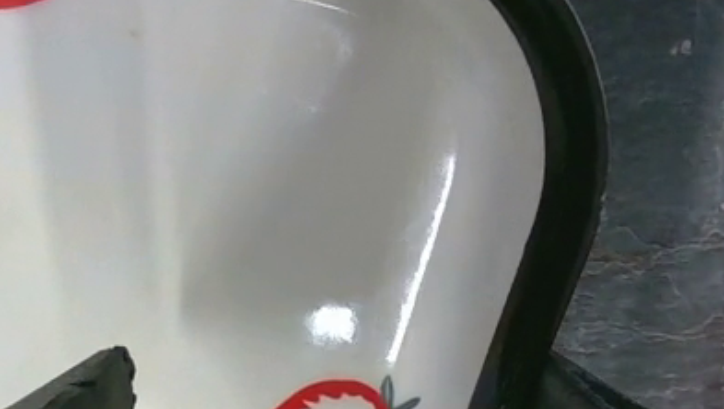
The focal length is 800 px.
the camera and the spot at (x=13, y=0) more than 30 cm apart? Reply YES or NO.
NO

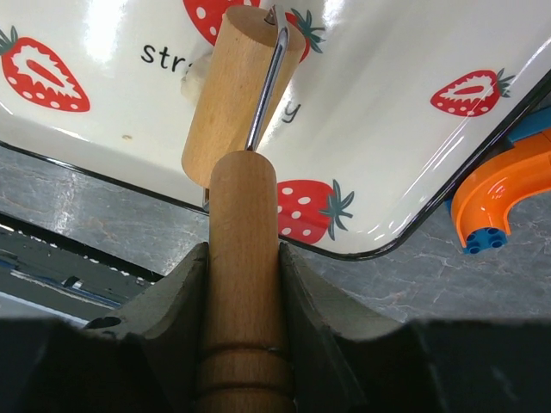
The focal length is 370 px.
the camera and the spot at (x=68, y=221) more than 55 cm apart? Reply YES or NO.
NO

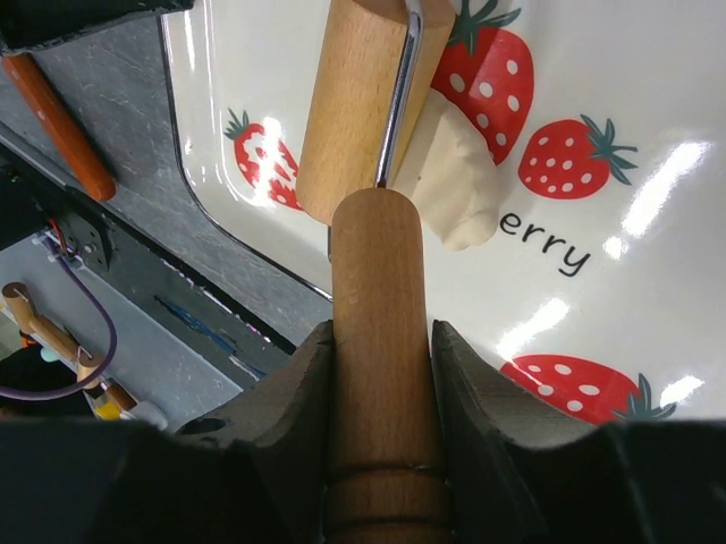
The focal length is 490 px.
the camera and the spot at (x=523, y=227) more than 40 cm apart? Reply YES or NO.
NO

